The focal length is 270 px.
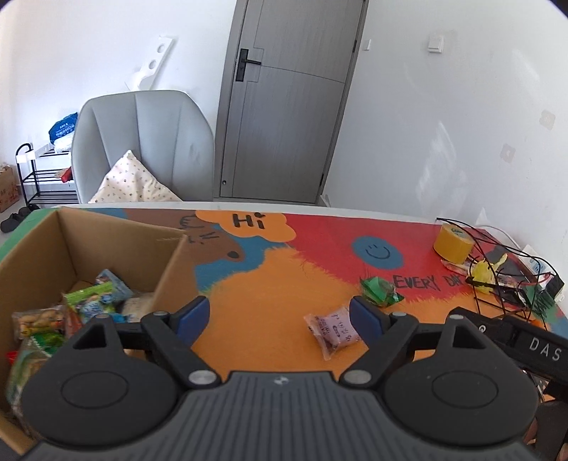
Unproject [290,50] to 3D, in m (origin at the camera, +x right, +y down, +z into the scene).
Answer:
(0.071, -1.202, 1.393)

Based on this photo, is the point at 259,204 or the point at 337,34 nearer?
the point at 259,204

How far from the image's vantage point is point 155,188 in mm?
733

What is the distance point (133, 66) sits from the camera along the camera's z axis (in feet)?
4.025

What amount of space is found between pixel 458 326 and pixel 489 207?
2.810ft

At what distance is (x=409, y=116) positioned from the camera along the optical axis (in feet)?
3.410

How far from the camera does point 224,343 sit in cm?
23.4

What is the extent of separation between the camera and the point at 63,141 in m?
1.243

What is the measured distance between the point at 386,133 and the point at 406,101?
0.220 meters

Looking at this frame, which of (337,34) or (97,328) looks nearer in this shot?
(97,328)

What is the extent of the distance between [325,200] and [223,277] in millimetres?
1742

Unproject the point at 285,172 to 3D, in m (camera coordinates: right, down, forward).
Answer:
(0.039, -0.479, 1.916)

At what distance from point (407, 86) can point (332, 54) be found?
0.701m

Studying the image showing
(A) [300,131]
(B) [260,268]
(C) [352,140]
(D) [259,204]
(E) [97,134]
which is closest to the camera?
(B) [260,268]

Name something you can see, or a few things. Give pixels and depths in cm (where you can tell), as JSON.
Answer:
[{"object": "pink snack packet", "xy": [332, 332], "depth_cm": 23.9}, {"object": "cardboard box", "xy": [167, 262]}, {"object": "green wrapped snack", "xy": [380, 291], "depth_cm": 28.6}, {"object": "grey chair", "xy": [142, 149], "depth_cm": 71.1}, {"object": "door", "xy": [284, 106], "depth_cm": 162.3}]

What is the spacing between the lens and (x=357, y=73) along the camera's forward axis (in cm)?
147.6

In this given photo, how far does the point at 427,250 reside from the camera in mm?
450

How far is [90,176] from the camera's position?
562 millimetres
